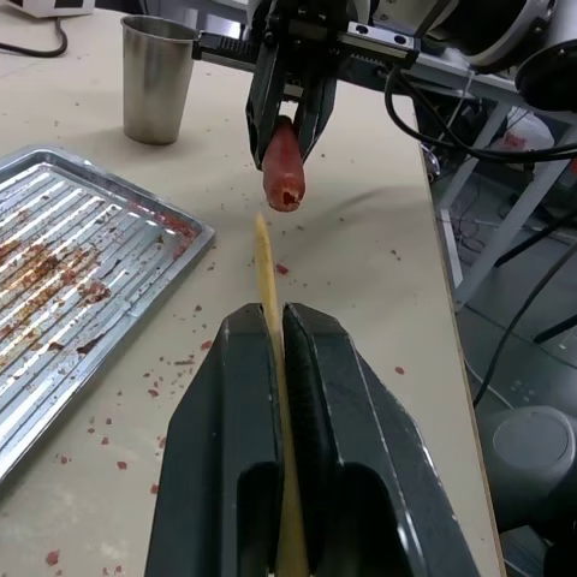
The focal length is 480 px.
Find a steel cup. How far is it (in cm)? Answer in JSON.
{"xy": [154, 81], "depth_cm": 36.0}
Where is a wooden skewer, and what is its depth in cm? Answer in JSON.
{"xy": [267, 271], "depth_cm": 14.3}
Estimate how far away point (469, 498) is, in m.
0.196
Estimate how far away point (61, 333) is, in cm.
21.4
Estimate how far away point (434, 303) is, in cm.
28.9
